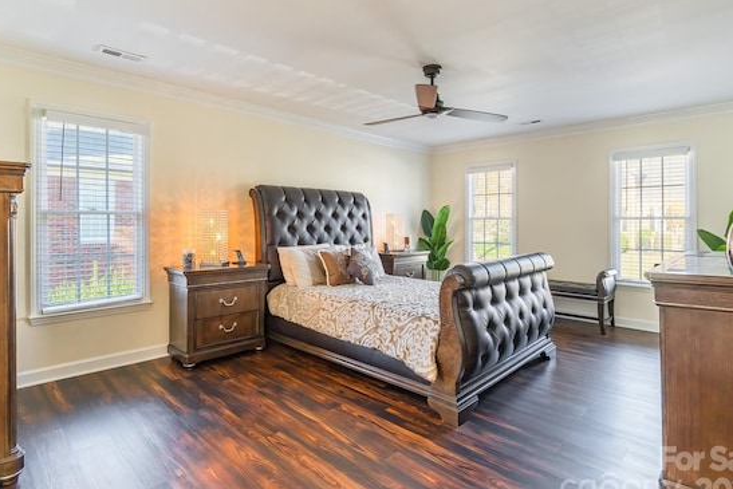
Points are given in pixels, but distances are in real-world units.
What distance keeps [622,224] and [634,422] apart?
323 cm

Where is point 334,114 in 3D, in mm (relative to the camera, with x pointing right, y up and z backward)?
(-389, 1576, -4730)

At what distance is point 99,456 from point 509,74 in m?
4.06

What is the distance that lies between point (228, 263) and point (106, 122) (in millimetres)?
1647

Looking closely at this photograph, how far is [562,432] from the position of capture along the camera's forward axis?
2462mm

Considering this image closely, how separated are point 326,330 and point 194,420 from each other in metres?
1.23

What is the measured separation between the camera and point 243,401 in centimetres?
291

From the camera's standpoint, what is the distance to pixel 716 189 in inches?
172

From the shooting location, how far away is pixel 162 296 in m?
3.89

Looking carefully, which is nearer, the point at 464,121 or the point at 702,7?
the point at 702,7

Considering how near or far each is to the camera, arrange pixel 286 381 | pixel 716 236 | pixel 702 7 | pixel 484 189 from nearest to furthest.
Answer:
1. pixel 702 7
2. pixel 286 381
3. pixel 716 236
4. pixel 484 189

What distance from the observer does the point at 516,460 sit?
2.18 metres

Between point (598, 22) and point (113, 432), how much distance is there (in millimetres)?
4079

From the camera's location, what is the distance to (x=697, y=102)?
4.27 m

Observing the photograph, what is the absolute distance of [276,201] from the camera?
4.40 meters

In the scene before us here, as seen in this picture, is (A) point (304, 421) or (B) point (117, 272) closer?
(A) point (304, 421)

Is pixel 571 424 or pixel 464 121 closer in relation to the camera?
pixel 571 424

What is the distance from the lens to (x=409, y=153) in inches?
256

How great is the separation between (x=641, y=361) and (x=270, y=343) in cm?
364

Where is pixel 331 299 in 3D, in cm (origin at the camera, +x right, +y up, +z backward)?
(-31, -49, -353)

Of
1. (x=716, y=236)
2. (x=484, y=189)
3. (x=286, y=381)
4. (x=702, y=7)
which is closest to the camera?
(x=702, y=7)

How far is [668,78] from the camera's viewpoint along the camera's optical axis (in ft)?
11.7

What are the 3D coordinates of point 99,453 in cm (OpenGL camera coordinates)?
(-151, -118, -225)
